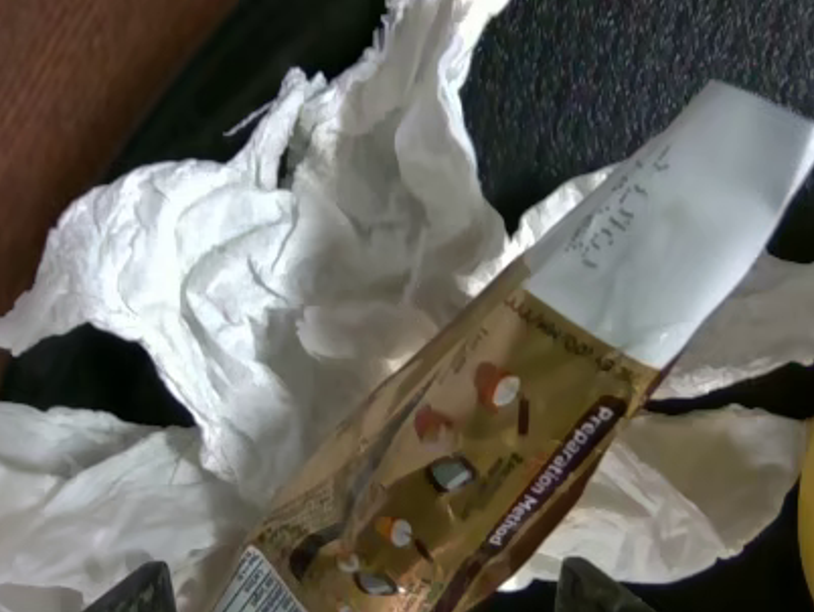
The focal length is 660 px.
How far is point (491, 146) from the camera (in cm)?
11.0
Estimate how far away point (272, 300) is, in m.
0.098
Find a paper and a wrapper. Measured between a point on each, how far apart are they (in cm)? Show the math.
Paper: pixel (280, 274), depth: about 9.7 cm
Wrapper: pixel (442, 481), depth: about 7.6 cm
Difference across the image: about 3.4 cm
Depth difference = 9.7 - 7.6 = 2.1 cm
Distance = sqrt(difference across the image^2 + depth difference^2) = sqrt(3.4^2 + 2.1^2) = 4.0 cm
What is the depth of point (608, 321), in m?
0.069
